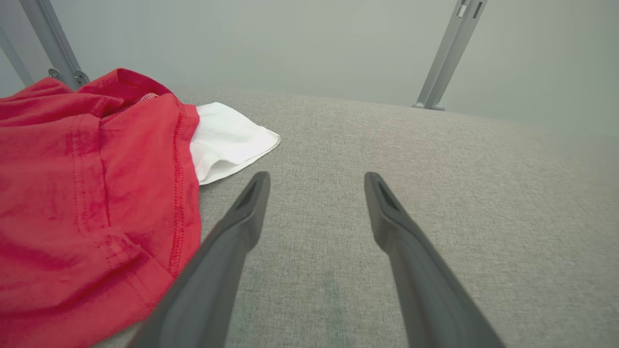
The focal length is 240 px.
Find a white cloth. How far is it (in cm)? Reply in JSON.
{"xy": [230, 141], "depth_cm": 22.1}
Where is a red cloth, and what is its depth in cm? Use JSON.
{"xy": [99, 214], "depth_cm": 16.1}
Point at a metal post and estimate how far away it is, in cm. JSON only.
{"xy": [52, 29], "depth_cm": 55.3}
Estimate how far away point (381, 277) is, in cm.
15.3
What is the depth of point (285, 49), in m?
0.593
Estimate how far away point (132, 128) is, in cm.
20.0
